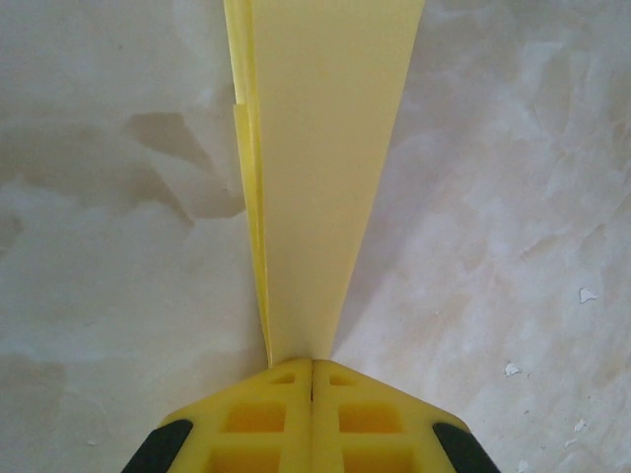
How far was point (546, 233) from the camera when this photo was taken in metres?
0.14

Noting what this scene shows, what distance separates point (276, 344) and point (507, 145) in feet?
0.30

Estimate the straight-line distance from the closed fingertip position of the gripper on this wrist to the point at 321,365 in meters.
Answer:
0.009

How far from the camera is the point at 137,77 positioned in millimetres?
65

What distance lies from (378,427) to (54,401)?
59mm

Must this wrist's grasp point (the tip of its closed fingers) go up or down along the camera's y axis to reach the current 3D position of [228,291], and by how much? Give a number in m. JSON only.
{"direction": "up", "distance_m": 0.024}

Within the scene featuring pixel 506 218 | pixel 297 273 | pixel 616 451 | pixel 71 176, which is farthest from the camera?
pixel 616 451

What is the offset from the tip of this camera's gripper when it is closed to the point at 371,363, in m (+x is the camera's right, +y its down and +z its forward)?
(0.016, 0.000, 0.012)

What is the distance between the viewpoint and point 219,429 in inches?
2.45

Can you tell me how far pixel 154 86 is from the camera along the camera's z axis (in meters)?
0.07

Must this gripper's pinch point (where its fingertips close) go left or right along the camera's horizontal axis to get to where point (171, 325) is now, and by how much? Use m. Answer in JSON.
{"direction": "left", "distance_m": 0.028}

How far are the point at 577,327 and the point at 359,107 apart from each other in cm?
14.8

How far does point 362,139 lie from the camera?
86 millimetres

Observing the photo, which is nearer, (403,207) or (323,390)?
(323,390)

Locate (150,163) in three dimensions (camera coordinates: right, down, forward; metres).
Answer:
(-0.028, -0.014, 0.068)

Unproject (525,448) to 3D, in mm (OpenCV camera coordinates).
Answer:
(92, 89, 163)

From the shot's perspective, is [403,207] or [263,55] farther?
[403,207]

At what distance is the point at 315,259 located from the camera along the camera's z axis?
3.42 inches

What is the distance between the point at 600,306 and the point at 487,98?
0.412 ft

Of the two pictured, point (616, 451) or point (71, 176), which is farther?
point (616, 451)

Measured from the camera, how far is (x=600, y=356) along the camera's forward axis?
7.24 inches

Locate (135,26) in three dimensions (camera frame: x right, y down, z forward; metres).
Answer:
(-0.029, -0.035, 0.063)

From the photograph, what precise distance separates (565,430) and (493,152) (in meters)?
0.15

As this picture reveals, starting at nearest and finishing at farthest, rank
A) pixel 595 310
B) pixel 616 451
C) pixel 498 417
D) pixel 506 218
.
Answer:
1. pixel 506 218
2. pixel 498 417
3. pixel 595 310
4. pixel 616 451

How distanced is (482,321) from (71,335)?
11.7 cm

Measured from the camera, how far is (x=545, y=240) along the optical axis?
13.9 centimetres

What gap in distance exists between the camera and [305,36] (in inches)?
2.88
